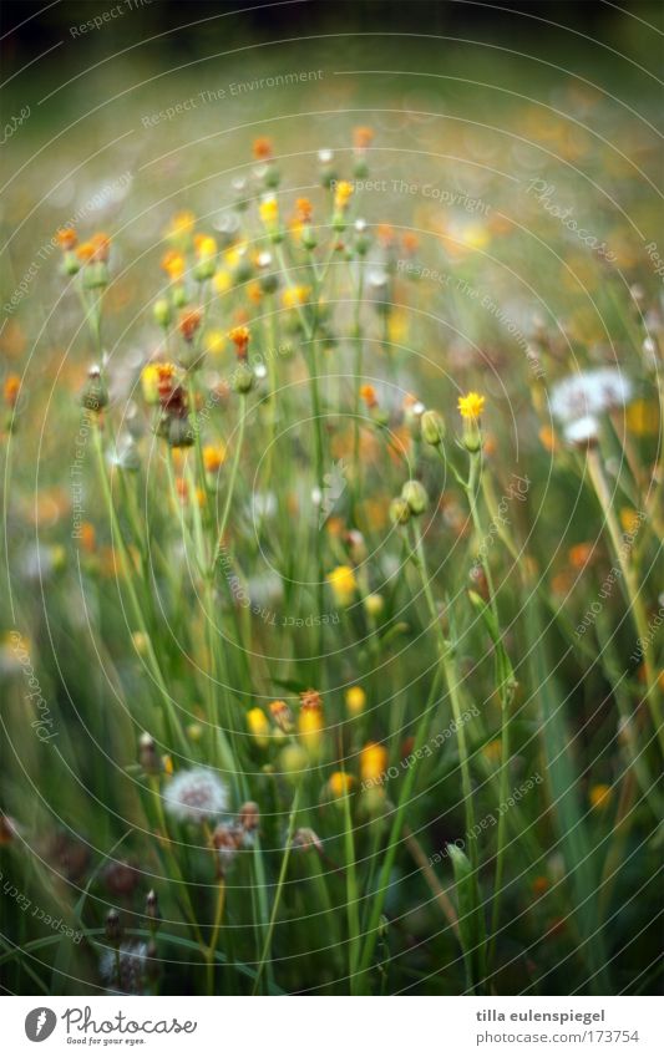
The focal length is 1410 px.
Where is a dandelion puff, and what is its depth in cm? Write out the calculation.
Pixel: (589, 394)
Edges: (551, 405), (630, 382)
Size in pixels = √((630 − 551)² + (405 − 382)²) = 82 px
True size ≈ 3.7 cm
Distance from the camera = focal length × true size ÷ size in pixels = 1410 × 3.7 ÷ 82 = 63.6 cm
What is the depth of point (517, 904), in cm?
55.7
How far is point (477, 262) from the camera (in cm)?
73.7
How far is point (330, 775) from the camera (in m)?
0.567
